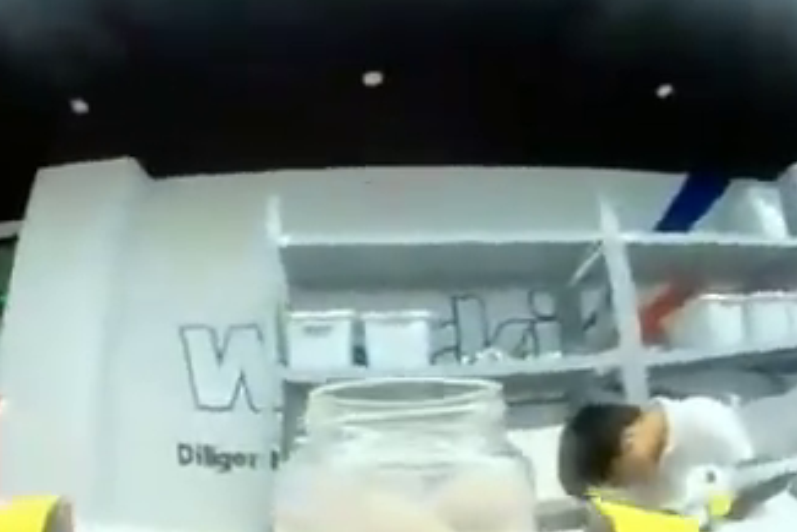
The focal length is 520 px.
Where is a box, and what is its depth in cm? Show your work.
Position in the image: (400, 337)
Edges: (364, 339), (432, 339)
Span in the image = 432 - 364 = 68 px
Real span ≈ 26.9 cm
Distance = focal length * real span / span in the image = 520 * 26.9 / 68 = 205.7 cm
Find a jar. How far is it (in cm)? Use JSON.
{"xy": [405, 489], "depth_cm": 12.2}
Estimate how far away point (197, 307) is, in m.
2.656
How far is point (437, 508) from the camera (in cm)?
11.5
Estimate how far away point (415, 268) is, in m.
2.361
